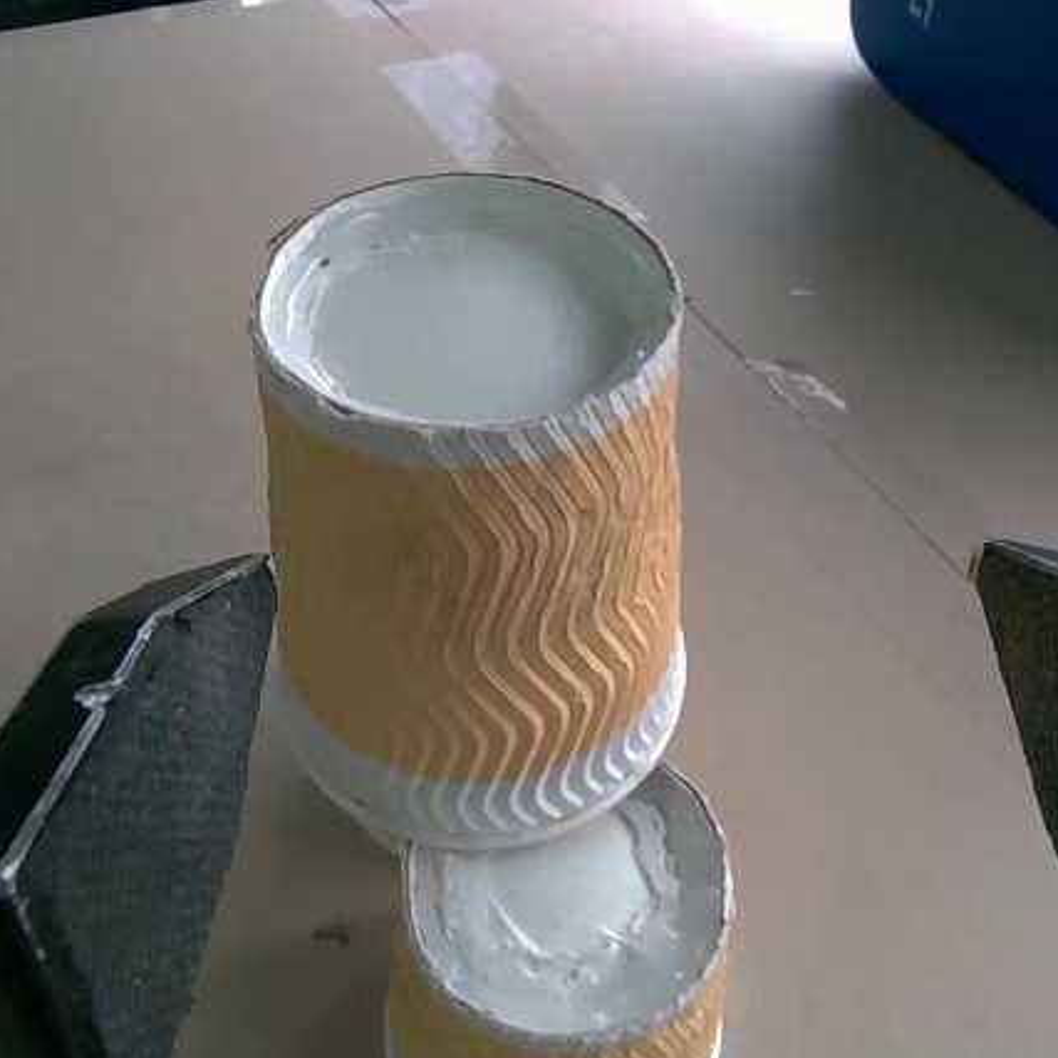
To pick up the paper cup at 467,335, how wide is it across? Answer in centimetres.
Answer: 5.7 cm.
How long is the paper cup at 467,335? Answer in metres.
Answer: 0.099 m.
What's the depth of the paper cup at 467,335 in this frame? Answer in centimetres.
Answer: 13.3 cm.
